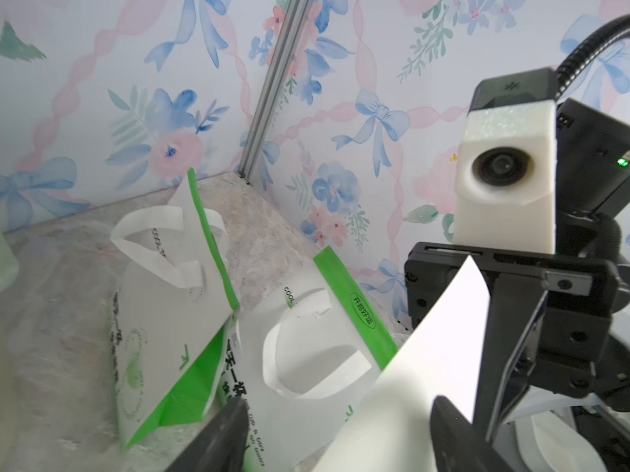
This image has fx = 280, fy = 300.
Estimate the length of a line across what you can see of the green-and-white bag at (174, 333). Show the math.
Real size ≈ 28.1 cm
Edges: (162, 205), (184, 423)
Size in the image = √((184 − 162)² + (423 − 205)²) = 219 px
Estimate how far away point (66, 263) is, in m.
0.454
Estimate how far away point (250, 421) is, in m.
0.376
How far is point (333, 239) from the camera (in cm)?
84.8
